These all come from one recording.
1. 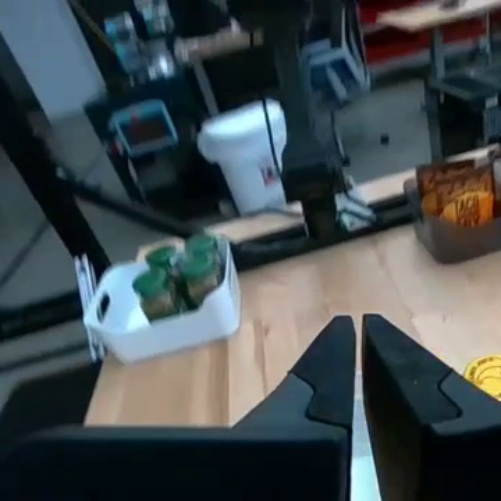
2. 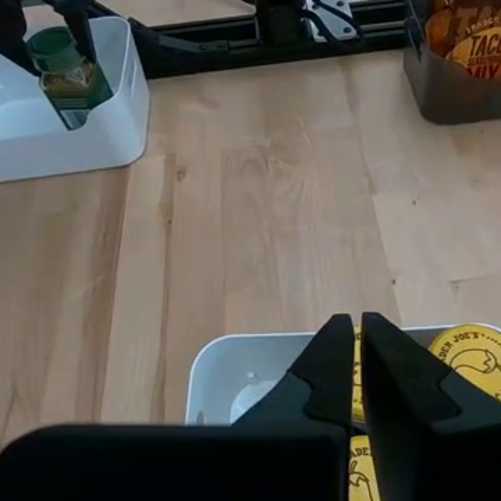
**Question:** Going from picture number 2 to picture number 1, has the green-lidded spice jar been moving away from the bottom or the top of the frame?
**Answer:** The top

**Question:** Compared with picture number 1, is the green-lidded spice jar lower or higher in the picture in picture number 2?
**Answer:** Higher

